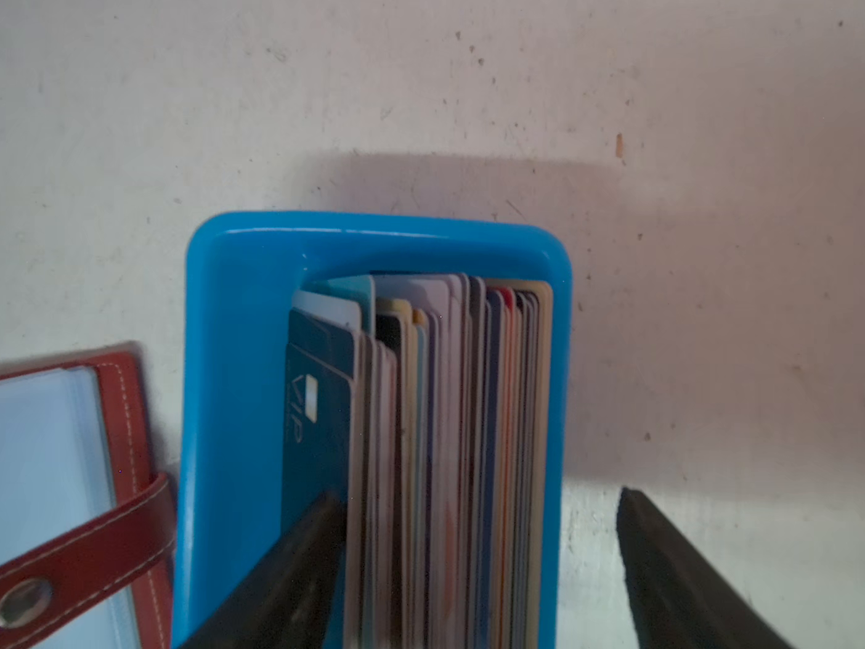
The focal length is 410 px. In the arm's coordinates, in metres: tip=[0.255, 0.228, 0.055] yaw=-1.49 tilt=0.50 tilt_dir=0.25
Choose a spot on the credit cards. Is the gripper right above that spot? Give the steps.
Credit cards: pixel (451, 389)
Going straight down, the gripper lands at: (470, 510)
Error right in the picture ≈ -0.004 m
Error up in the picture ≈ 0.025 m
Picture right, in the arm's axes = (cos(yaw), sin(yaw)) = (cos(-1.49), sin(-1.49)) = (0.081, -0.997)
Picture up, in the arm's axes = (-sin(yaw), cos(yaw)) = (0.997, 0.081)
Move = error right × picture right + error up × picture up = -0.004 × (0.081, -0.997) + 0.025 × (0.997, 0.081) = (0.025, 0.006) m
Target = tip + move = (0.255, 0.228) + (0.025, 0.006) = (0.280, 0.234) m
Length of the move = √(0.025² + 0.006²) = 0.026 m
Lined up (within 0.02 m)? 0.026 ≥ 0.02, so no
